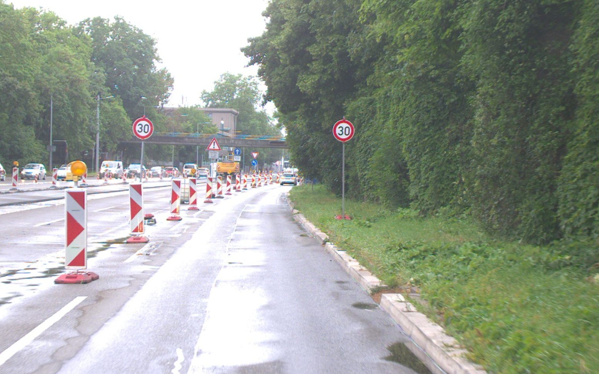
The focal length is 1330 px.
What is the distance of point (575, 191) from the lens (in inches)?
779

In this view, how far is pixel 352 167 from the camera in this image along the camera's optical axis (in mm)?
60419

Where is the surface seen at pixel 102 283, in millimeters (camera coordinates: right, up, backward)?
(-2590, -1267, -17479)

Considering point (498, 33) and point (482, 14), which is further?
point (498, 33)

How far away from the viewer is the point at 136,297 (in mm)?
15970

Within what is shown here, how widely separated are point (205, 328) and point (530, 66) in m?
9.22

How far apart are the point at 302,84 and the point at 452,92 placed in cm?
2553

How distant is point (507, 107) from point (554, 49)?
1337mm

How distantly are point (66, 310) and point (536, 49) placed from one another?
30.6ft

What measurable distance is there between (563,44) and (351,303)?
672 centimetres

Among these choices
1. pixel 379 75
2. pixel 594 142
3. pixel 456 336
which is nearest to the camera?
pixel 456 336

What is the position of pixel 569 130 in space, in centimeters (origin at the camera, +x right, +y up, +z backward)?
(455, 94, -2263)

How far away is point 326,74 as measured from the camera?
182 ft

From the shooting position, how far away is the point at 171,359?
10.6 m

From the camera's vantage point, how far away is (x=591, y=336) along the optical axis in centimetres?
1096

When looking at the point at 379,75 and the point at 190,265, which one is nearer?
the point at 190,265

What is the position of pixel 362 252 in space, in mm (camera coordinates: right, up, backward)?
(1067, -1112, -22689)

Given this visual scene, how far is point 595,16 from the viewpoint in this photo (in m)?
20.0

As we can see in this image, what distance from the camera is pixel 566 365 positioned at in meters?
8.77

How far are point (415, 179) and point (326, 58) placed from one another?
622 inches

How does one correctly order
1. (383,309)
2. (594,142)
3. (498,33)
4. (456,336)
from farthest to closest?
1. (498,33)
2. (594,142)
3. (383,309)
4. (456,336)

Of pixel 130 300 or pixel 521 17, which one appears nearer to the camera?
pixel 130 300

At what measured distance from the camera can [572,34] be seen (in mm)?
20362
